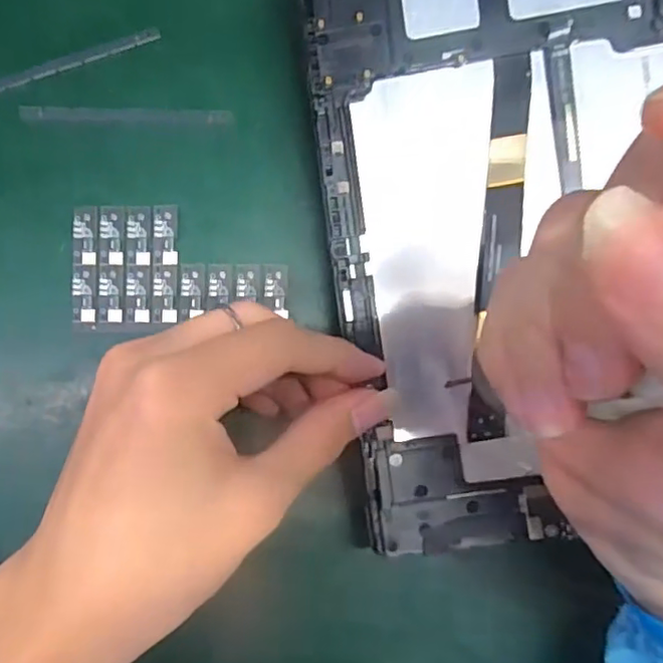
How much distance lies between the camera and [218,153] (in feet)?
0.875

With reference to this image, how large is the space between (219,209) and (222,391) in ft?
0.362

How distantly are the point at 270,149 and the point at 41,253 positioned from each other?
0.110m

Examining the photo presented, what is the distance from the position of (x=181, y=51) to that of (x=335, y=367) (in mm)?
160

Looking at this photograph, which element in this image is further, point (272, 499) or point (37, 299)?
point (37, 299)

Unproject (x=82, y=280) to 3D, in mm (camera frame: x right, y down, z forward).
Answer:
(-110, -23, 254)

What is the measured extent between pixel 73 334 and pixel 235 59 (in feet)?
0.450

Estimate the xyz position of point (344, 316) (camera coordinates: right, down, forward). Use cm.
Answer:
(0.4, -0.5, 24.2)

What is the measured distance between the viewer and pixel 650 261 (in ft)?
0.368

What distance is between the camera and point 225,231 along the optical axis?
0.865 ft

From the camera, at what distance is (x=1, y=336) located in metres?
0.249

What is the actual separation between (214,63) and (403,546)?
0.217m

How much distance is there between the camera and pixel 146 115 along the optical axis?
26.8 cm

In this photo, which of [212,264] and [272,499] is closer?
[272,499]

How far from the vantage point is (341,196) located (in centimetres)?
24.4

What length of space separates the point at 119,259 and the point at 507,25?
176 mm

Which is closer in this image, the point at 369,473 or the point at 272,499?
the point at 272,499

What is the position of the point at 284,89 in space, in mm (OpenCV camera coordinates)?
(-22, -101, 269)

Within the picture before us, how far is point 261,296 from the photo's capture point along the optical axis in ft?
0.857

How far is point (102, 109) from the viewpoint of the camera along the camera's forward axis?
0.266 metres

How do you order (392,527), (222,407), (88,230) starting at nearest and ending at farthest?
(222,407) < (392,527) < (88,230)

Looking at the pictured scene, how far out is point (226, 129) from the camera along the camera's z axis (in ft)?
0.879

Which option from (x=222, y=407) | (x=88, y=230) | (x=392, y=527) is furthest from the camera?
(x=88, y=230)
